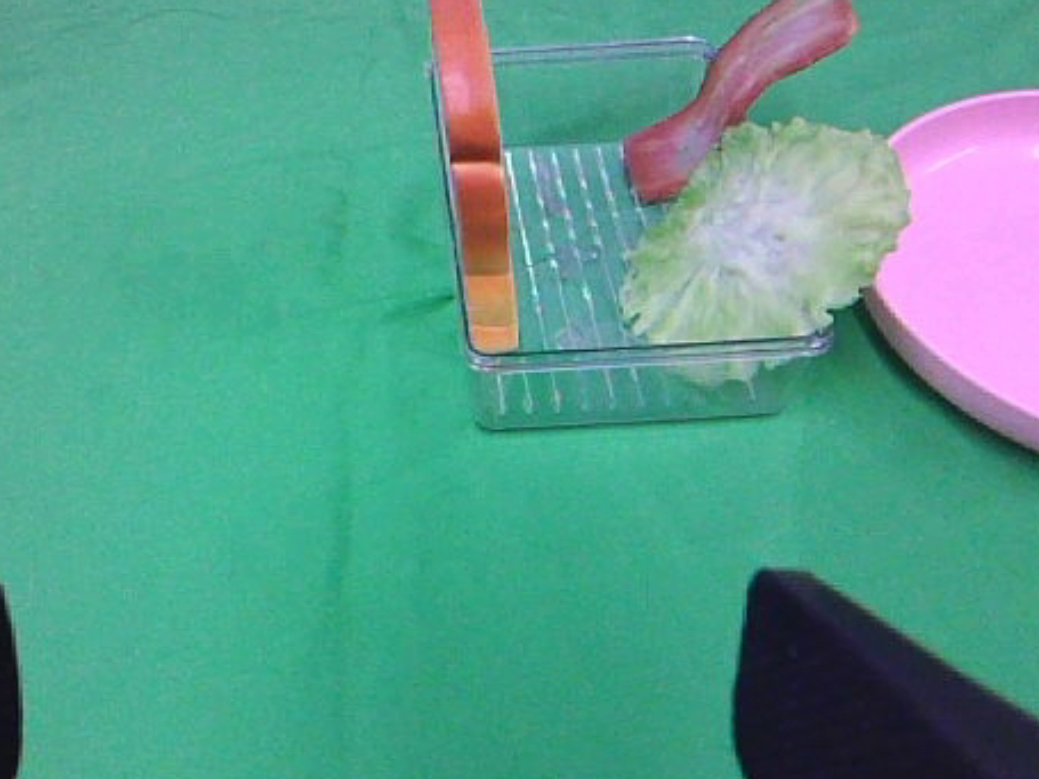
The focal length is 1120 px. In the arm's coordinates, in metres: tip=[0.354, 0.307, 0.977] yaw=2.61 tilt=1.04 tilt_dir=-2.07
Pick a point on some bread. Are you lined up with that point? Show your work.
Bread: at (473, 145)
Spot straight below the gripper: below the picture
Error right in the picture ≈ 0.031 m
Error up in the picture ≈ 0.240 m
Picture right, in the arm's axes = (cos(yaw), sin(yaw)) = (cos(2.61), sin(2.61)) = (-0.862, 0.507)
Picture up, in the arm's axes = (-sin(yaw), cos(yaw)) = (-0.507, -0.862)
Move = error right × picture right + error up × picture up = 0.031 × (-0.862, 0.507) + 0.240 × (-0.507, -0.862) = (-0.148, -0.191) m
Goal = tip + move = (0.354, 0.307) + (-0.148, -0.191) = (0.206, 0.116) m
Distance to move = √((-0.148)² + (-0.191)²) = 0.242 m
Lined up (within 0.02 m)? 0.242 ≥ 0.02, so no
